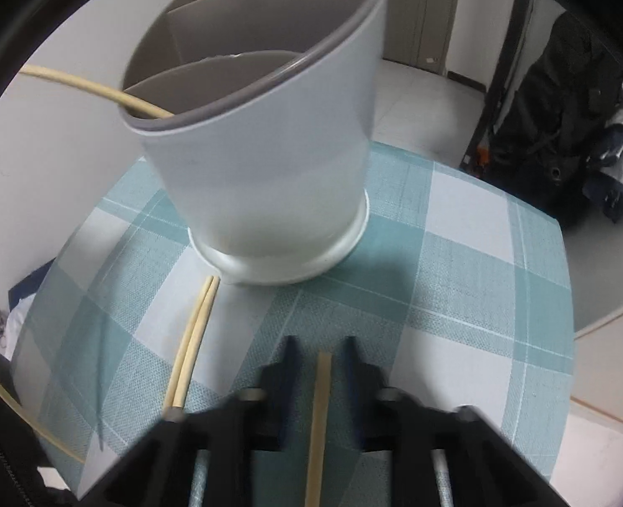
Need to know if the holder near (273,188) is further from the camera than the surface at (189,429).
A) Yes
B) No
A)
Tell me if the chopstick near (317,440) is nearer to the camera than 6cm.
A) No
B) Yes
A)
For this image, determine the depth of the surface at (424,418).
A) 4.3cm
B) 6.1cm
B)
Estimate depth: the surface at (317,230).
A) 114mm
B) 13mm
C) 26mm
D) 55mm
A)
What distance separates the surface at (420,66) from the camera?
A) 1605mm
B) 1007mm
A)
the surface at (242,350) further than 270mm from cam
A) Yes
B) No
B)
